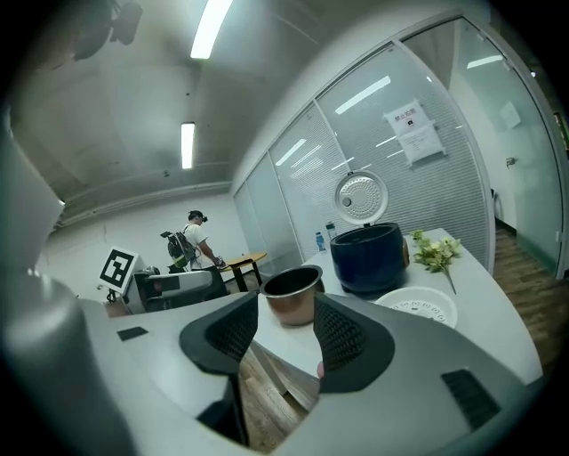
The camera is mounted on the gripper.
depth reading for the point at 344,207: 65 centimeters
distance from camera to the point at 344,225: 141 centimeters
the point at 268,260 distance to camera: 299 centimeters
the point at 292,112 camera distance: 149 centimeters
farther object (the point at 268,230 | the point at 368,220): the point at 268,230
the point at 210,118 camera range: 202 centimeters
